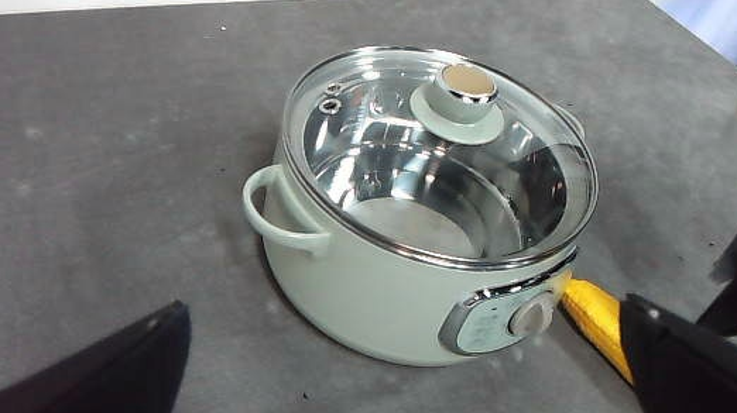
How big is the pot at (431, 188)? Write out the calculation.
True span: about 22.0 cm
Edge pixels: (279, 145), (569, 273)
Apparent span = sqrt((569 - 279)^2 + (273 - 145)^2) = 317 px
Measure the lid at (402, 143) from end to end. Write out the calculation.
True span: about 23.6 cm
Edge pixels: (288, 98), (587, 218)
Apparent span = sqrt((587 - 288)^2 + (218 - 98)^2) = 322 px
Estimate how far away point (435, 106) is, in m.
0.442
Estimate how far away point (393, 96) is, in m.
0.540
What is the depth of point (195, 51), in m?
0.716
